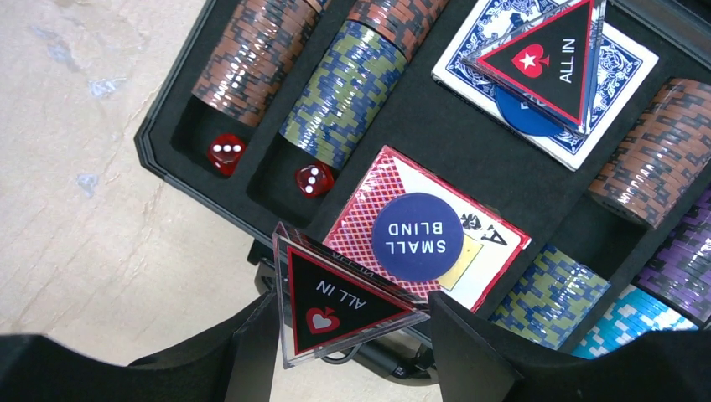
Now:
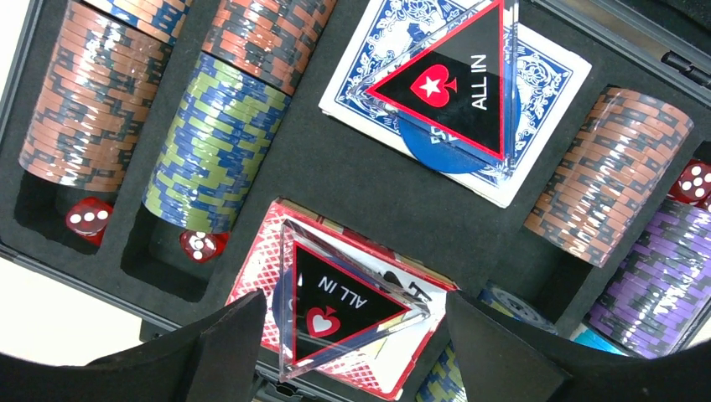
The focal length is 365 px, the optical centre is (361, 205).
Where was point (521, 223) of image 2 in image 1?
[585, 187]
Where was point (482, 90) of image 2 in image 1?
[569, 66]
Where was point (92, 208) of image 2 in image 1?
[230, 141]
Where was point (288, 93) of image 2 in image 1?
[408, 59]
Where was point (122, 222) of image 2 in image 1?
[255, 153]
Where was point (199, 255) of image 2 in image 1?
[310, 189]
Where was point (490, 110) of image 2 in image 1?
[573, 83]
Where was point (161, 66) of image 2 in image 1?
[310, 30]
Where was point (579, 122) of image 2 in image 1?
[643, 106]
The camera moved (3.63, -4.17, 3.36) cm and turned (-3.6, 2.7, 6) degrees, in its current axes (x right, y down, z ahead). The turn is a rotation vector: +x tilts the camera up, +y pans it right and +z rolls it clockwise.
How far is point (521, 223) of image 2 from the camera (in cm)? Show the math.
Match in image 1: (585, 187)
Lens distortion: small
With the camera's turn undone = (585, 187) rotated by (3.6, -2.7, -6) degrees = (559, 143)
Parallax in y = 143 - 223 = -80 px
Pixels from centre = 143 - 205 = -62 px
Depth = (focal length * move down - pixels from centre * move ahead) / parallax = (365 * (-4.17) - (-62) * 3.36) / (-80) = (-1522.05 - (-208.32)) / (-80) = -1313.73 / (-80) = 16.4 cm
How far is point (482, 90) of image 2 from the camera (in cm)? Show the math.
Match in image 1: (569, 66)
Lens distortion: small
With the camera's turn undone = (569, 66) rotated by (3.6, -2.7, -6) degrees = (535, 22)
Parallax in y = 22 - 90 = -68 px
Pixels from centre = 22 - 205 = -183 px
Depth = (focal length * move down - pixels from centre * move ahead) / parallax = (365 * (-4.17) - (-183) * 3.36) / (-68) = (-1522.05 - (-614.88)) / (-68) = -907.17 / (-68) = 13.3 cm
